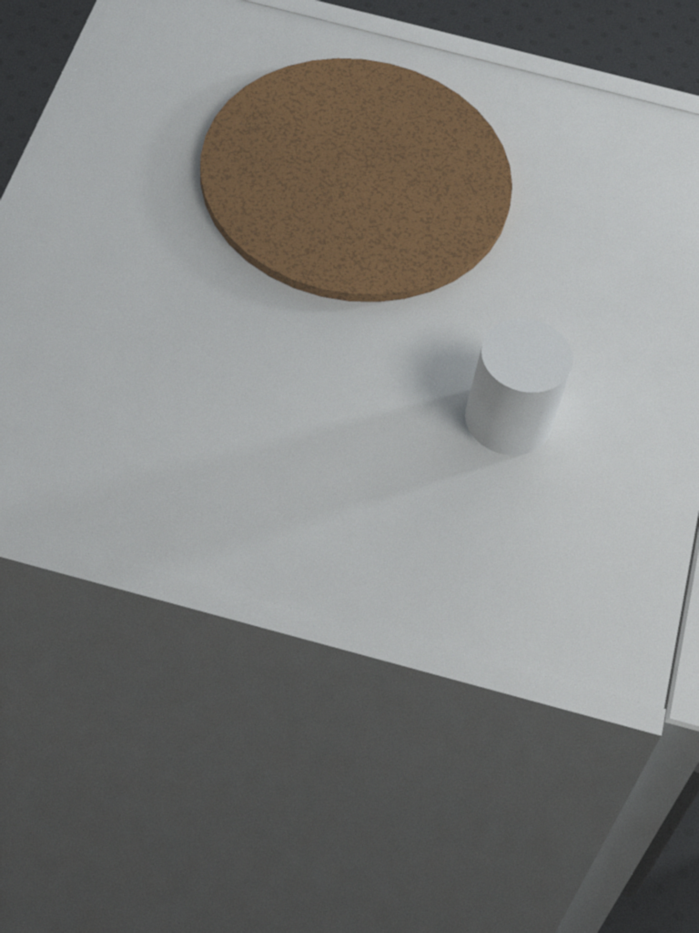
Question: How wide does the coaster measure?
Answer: 10.1cm

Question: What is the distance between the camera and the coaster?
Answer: 61.2cm

